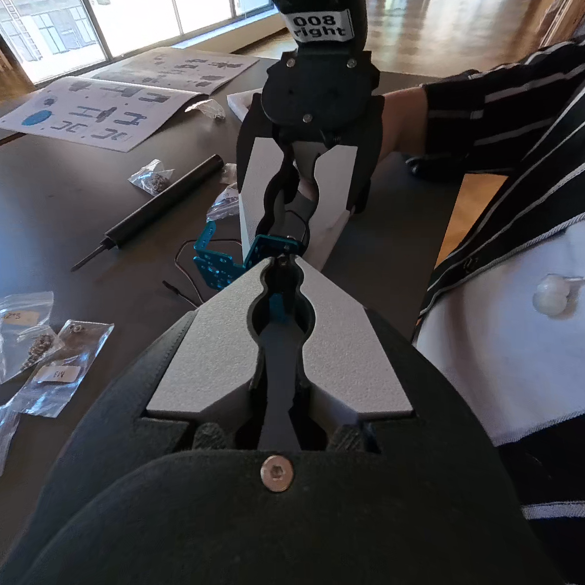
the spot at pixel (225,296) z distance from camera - 0.10 metres
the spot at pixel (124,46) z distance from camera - 3.06 metres
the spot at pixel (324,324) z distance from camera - 0.09 metres
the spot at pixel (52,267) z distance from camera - 0.23 metres
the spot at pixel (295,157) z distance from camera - 0.20 metres
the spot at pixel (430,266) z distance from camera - 0.22 metres
